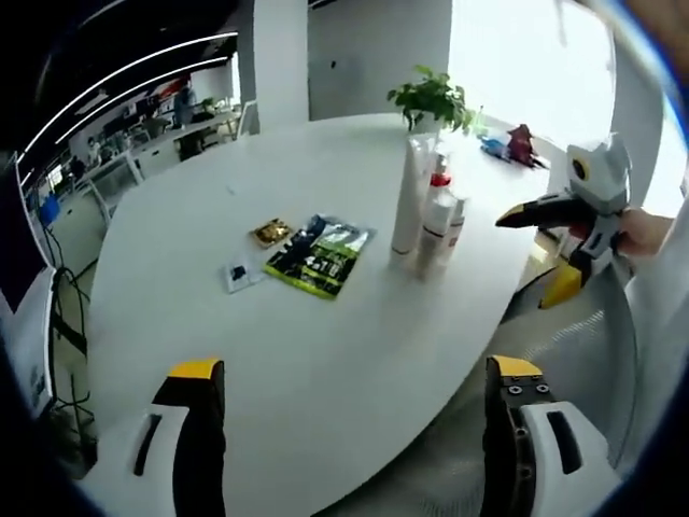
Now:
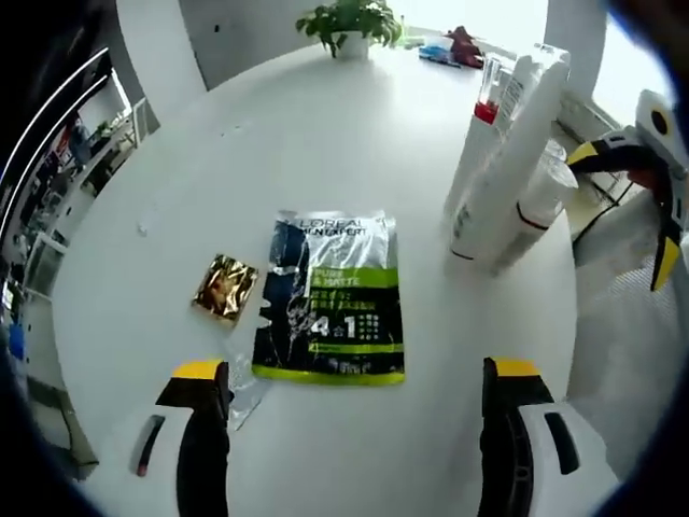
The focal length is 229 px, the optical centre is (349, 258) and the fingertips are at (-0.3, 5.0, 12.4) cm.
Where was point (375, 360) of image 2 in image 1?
[326, 285]
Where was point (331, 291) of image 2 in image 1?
[323, 249]
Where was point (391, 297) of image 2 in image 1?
[350, 263]
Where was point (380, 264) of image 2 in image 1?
[354, 248]
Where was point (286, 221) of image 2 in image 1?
[320, 216]
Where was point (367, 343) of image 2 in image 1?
[327, 276]
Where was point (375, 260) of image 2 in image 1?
[353, 246]
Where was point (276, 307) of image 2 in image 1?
[293, 246]
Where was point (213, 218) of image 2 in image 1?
[281, 201]
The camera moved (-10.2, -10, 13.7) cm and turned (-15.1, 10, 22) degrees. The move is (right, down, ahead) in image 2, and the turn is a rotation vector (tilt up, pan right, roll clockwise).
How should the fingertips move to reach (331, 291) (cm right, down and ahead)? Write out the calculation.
In image 1: (323, 249)
Lens distortion: small
Corrected for the turn = (323, 249) rotated by (15.1, -10, -22) degrees = (266, 206)
Parallax in y = 206 - 291 = -85 px
Pixels from centre = 206 - 258 = -52 px
Depth = (focal length × move down - pixels from centre × move ahead) / parallax = (229 × (-10) - (-52) × 13.7) / (-85) = (-2290 - (-712.4)) / (-85) = -1577.6 / (-85) = 18.6 cm
Right of the camera = (x - centre x) × depth / focal length = (331 - 349) × 18.6 / 229 = -1.5 cm
Down from the camera = (y - centre y) × depth / focal length = (291 - 258) × 18.6 / 229 = 2.7 cm
Offset = (right, down, depth) - fingertips = (-1.5, 2.7, 18.6) - (-0.3, 5.0, 12.4) = (-1.2, -2.3, 6.2) cm
Between the fingers? no
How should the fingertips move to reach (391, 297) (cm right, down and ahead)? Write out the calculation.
In image 1: (350, 263)
Lens distortion: small
Corrected for the turn = (350, 263) rotated by (15.1, -10, -22) degrees = (300, 210)
Parallax in x = 300 - 391 = -91 px
Pixels from centre = 300 - 349 = -49 px
Depth = (focal length × move right - pixels from centre × move ahead) / parallax = (229 × (-10.2) - (-49) × 13.7) / (-91) = (-2335.8 - (-671.3)) / (-91) = -1664.5 / (-91) = 18.3 cm
Right of the camera = (x - centre x) × depth / focal length = (391 - 349) × 18.3 / 229 = 3.4 cm
Down from the camera = (y - centre y) × depth / focal length = (297 - 258) × 18.3 / 229 = 3.1 cm
Offset = (right, down, depth) - fingertips = (3.4, 3.1, 18.3) - (-0.3, 5.0, 12.4) = (3.7, -1.9, 5.9) cm
Between the fingers? no
